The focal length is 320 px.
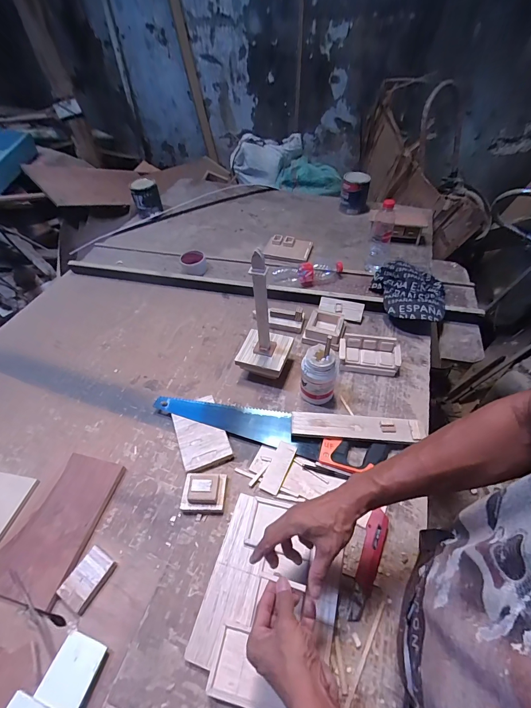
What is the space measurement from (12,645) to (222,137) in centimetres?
270.1

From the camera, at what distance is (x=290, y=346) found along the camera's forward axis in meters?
0.794

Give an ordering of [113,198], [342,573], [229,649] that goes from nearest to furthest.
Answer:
[229,649], [342,573], [113,198]

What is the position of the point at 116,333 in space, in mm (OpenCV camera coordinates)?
(-440, -62, 957)

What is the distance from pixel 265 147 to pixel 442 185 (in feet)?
3.113

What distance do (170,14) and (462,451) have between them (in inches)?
105.52

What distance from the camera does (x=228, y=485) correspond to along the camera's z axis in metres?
0.647

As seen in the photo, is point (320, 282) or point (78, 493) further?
point (320, 282)

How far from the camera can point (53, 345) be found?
91.5cm

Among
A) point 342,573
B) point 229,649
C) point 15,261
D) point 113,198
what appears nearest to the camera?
point 229,649

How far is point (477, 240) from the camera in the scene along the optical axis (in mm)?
1353

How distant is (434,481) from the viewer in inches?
15.34

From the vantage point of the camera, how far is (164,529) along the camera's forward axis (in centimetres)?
60.0

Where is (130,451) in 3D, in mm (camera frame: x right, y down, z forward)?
(-293, 211, 704)

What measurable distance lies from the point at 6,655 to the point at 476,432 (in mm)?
732

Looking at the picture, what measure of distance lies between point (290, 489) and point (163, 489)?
9.93 inches

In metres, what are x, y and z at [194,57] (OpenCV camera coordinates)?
(-0.452, -1.893, 2.072)

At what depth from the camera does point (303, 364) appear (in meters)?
0.704

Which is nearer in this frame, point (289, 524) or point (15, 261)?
point (289, 524)

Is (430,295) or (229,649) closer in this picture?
(229,649)

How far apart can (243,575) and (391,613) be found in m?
0.237

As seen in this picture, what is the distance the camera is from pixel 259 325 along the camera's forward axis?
73.9 centimetres

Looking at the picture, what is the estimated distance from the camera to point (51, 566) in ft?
1.816
